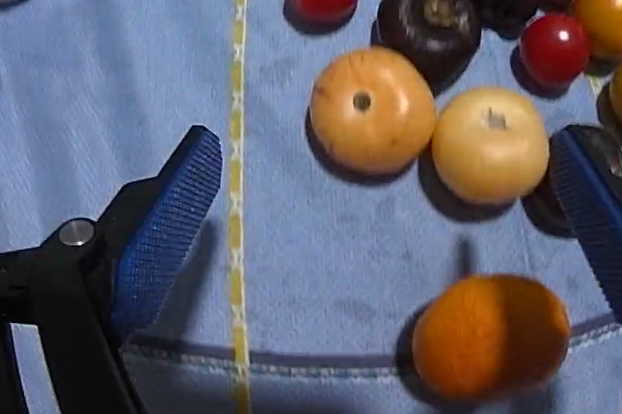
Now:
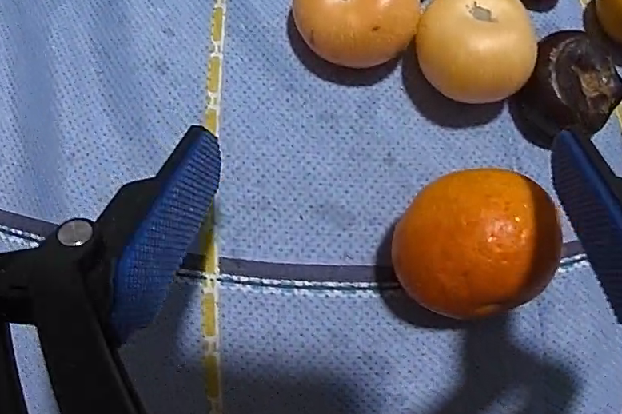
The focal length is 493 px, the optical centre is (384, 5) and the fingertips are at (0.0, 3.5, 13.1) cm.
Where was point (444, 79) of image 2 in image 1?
[459, 183]
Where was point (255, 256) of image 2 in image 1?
[283, 349]
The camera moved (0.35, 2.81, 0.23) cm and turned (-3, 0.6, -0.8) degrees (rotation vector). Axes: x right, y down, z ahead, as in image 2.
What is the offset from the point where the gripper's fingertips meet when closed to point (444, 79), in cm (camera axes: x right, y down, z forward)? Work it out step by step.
Match in image 1: (459, 183)
Lens distortion: too large to triangulate
Depth ~ 15.6 cm
Right of the camera = (x - centre x) * depth / focal length = (444 - 384) * 15.6 / 493 = 1.9 cm
Down from the camera = (y - centre y) * depth / focal length = (79 - 5) * 15.6 / 493 = 2.3 cm
From the fingertips = (right, down, depth) - fingertips = (1.9, 2.3, 15.6) - (0.0, 3.5, 13.1) = (1.9, -1.2, 2.5) cm
Would closing now pinch that exact spot? no
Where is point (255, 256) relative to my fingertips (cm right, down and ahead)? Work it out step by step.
Match in image 1: (283, 349)
Lens distortion: too large to triangulate
Depth ~ 13.4 cm
Right of the camera ~ -4.0 cm
Down from the camera ~ 7.8 cm
From the fingertips = (right, down, depth) - fingertips = (-4.0, 7.8, 13.4) - (0.0, 3.5, 13.1) = (-4.0, 4.3, 0.3) cm
Would closing now pinch that exact spot? no
